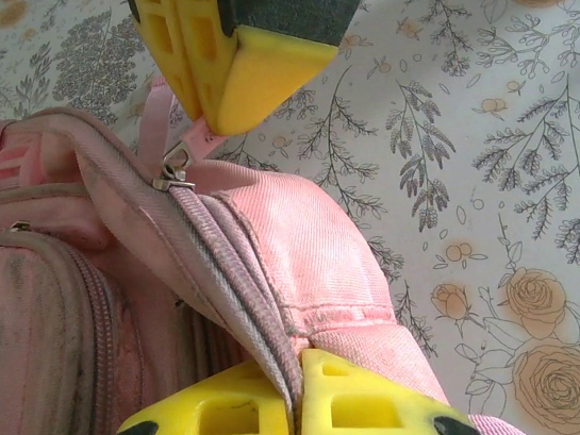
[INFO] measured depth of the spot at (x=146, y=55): 352 millimeters
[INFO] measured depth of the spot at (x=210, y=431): 71 millimeters
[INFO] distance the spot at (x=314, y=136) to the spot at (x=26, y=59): 311 millimeters
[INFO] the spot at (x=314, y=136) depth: 273 millimeters
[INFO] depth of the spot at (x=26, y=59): 394 millimeters
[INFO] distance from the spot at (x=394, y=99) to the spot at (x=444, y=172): 64 millimeters
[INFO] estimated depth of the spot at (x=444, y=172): 240 millimeters
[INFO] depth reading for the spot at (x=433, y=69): 274 millimeters
